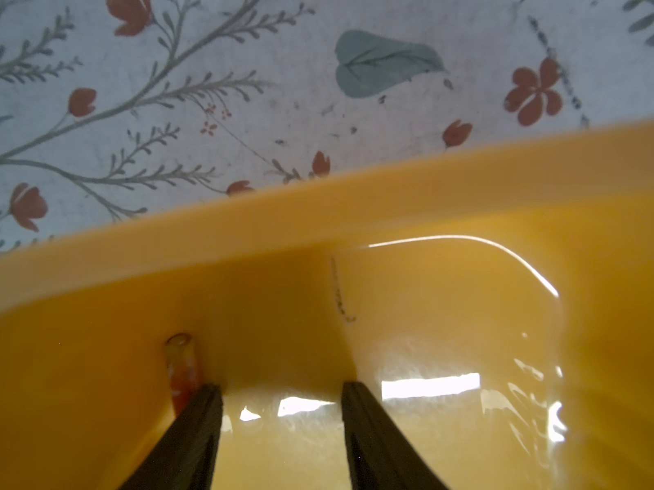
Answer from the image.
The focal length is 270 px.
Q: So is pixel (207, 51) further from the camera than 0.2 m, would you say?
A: no
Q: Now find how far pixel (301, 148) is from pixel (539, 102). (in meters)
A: Best guess: 0.069 m.
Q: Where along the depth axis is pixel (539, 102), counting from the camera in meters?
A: Its depth is about 0.088 m.
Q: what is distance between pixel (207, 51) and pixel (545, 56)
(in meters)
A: Approximately 0.098 m.
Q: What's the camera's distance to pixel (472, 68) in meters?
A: Looks like 0.085 m.
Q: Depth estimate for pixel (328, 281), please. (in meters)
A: About 0.092 m.
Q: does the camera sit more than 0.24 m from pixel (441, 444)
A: no
